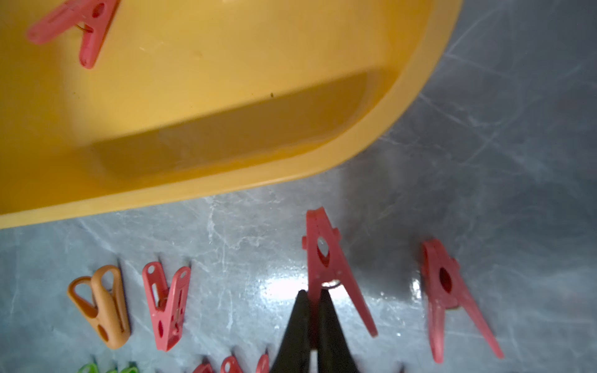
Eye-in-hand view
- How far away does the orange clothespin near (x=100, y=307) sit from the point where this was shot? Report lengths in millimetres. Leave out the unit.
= 150
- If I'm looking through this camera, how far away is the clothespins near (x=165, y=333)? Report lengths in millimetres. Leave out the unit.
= 141
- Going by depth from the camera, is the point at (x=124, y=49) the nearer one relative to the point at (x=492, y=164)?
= No.
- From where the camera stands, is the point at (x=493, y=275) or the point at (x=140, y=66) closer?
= point at (x=493, y=275)
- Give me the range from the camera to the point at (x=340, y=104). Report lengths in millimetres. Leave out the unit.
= 113
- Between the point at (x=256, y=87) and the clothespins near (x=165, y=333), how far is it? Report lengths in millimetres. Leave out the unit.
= 162
